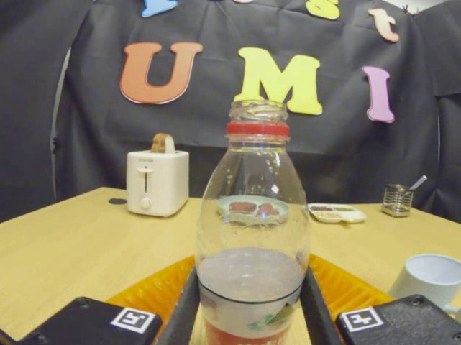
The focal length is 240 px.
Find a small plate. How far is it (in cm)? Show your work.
Position in the image: (247, 218)
Edge pixels: (218, 208), (288, 212)
Apparent span = √((288 - 218)² + (212 - 208)²) = 70 px
True span ≈ 3.1 cm
Distance from the camera = focal length × true span / apparent span = 240 × 3.1 / 70 = 10.6 cm
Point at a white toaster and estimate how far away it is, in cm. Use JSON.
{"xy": [157, 169], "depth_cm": 48.1}
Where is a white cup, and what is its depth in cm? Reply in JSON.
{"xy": [419, 282], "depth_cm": 13.7}
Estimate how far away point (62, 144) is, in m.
0.693
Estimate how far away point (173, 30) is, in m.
0.757
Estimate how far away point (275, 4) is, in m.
0.819
